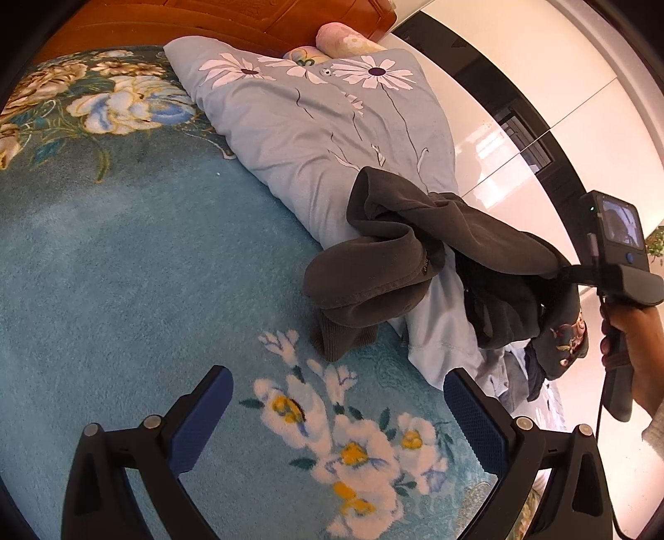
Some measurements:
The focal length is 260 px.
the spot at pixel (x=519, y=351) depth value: 0.338 m.
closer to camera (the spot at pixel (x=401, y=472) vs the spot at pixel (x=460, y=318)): The spot at pixel (x=401, y=472).
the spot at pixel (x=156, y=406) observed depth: 0.108 m.
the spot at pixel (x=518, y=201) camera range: 1.239 m.
